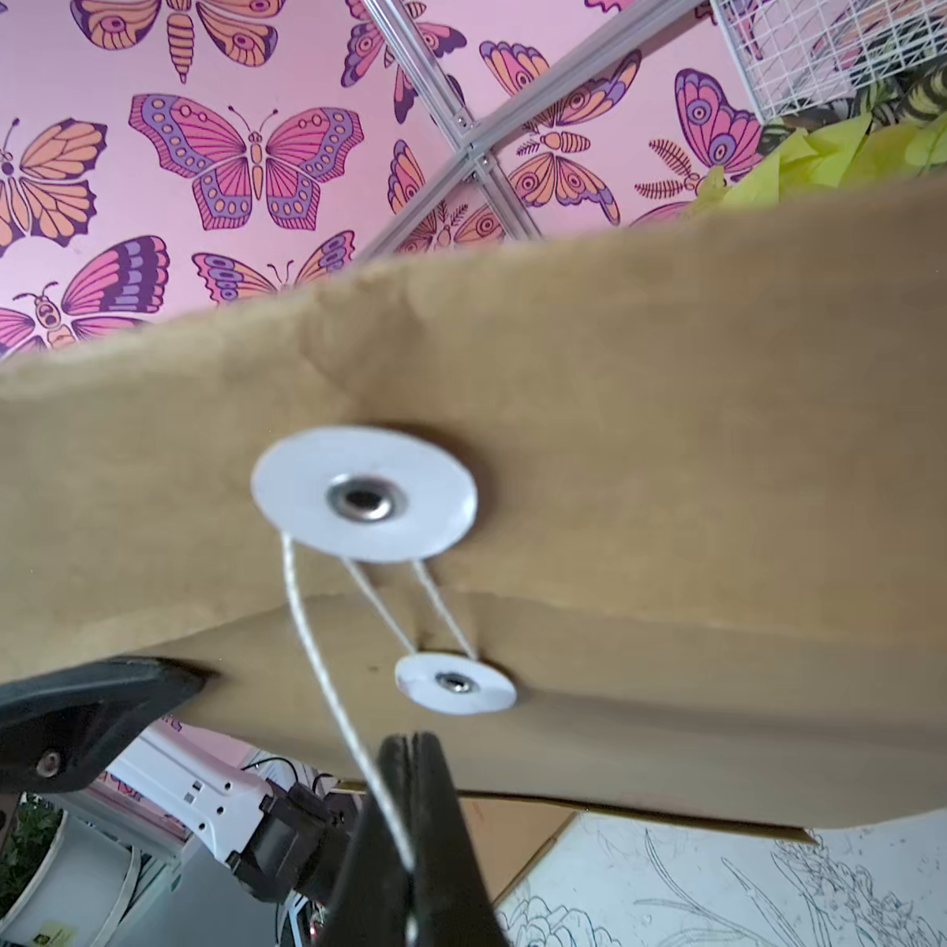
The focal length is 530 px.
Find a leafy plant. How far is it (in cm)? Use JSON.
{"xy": [39, 820], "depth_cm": 77.0}
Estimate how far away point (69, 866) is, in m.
0.759
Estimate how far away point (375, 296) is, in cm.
4.6
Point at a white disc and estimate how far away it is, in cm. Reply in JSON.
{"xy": [370, 495], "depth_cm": 5.7}
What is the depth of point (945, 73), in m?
0.328
